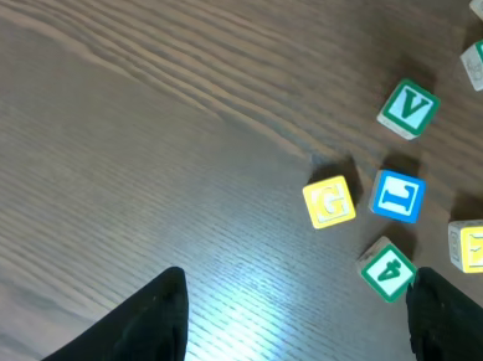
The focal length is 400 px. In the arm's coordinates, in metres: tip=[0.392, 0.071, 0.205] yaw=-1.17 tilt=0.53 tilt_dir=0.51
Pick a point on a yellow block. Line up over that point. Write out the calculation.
Yellow block: at (325, 194)
Spot straight below the gripper: (308, 218)
Gap right in the image ~ 0.011 m
Gap up in the image ~ 0.017 m
Image right, in the arm's axes = (cos(yaw), sin(yaw)) = (cos(-1.17), sin(-1.17)) = (0.390, -0.921)
Image up, in the arm's axes = (-sin(yaw), cos(yaw)) = (0.921, 0.390)
Move = gap right * image right + gap up * image up = 0.011 * (0.390, -0.921) + 0.017 * (0.921, 0.390) = (0.020, -0.004) m
Target = tip + move = (0.392, 0.071) + (0.020, -0.004) = (0.412, 0.067) m
Distance to move = sqrt(0.020**2 + (-0.004)**2) = 0.02040 m
Lined up to begin with (within 0.02 m)? 0.02040 >= 0.02, so no
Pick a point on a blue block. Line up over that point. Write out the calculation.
Blue block: at (397, 194)
Spot straight below the gripper: (308, 218)
Gap right in the image ~ 0.060 m
Gap up in the image ~ 0.018 m
Image right, in the arm's axes = (cos(yaw), sin(yaw)) = (cos(-1.17), sin(-1.17)) = (0.390, -0.921)
Image up, in the arm's axes = (-sin(yaw), cos(yaw)) = (0.921, 0.390)
Move = gap right * image right + gap up * image up = 0.060 * (0.390, -0.921) + 0.018 * (0.921, 0.390) = (0.040, -0.048) m
Target = tip + move = (0.392, 0.071) + (0.040, -0.048) = (0.432, 0.023) m
Distance to move = sqrt(0.040**2 + (-0.048)**2) = 0.062 m
Lined up to begin with (within 0.02 m)? 0.062 >= 0.02, so no
